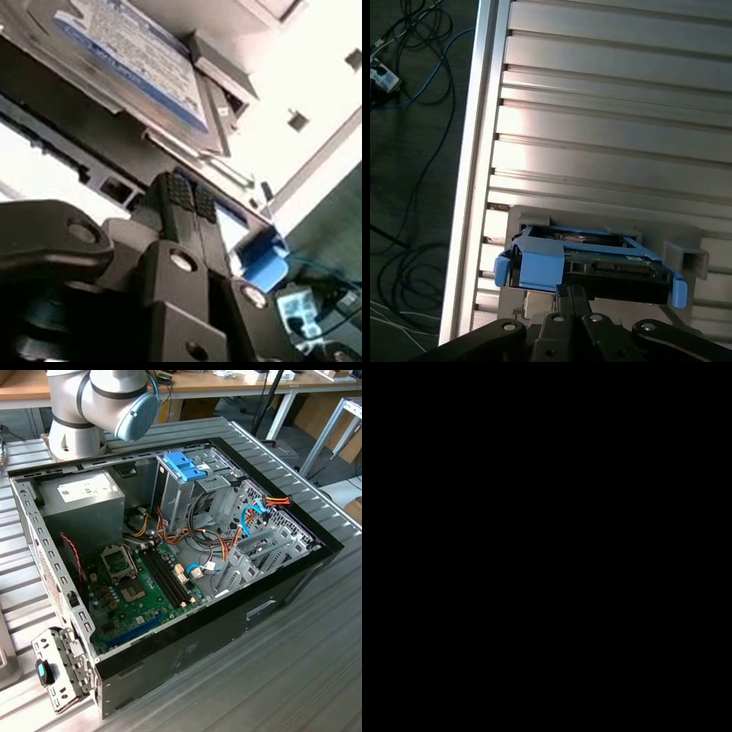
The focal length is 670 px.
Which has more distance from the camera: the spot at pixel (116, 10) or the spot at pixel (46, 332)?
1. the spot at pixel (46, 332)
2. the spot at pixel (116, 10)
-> 2. the spot at pixel (116, 10)
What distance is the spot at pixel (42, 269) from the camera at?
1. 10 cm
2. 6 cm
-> 1. 10 cm
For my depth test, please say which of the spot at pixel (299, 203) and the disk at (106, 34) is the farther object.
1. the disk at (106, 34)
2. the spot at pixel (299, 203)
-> 2. the spot at pixel (299, 203)
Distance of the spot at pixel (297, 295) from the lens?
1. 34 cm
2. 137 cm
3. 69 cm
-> 2. 137 cm
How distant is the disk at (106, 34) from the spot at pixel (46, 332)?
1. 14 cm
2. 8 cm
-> 1. 14 cm
